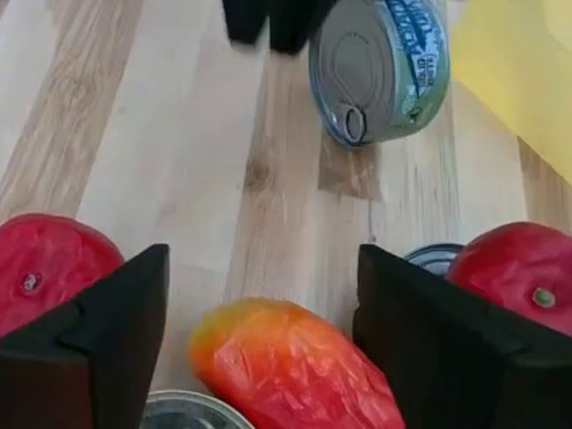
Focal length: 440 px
The wrinkled orange-red mango seen at (288, 364) is positioned to the gripper's right.
The distance from the camera to the wrinkled orange-red mango seen at (288, 364) is 17 cm.
To aim directly at the wrinkled orange-red mango seen at (288, 364), the end effector must shift, in its own camera frame, down.
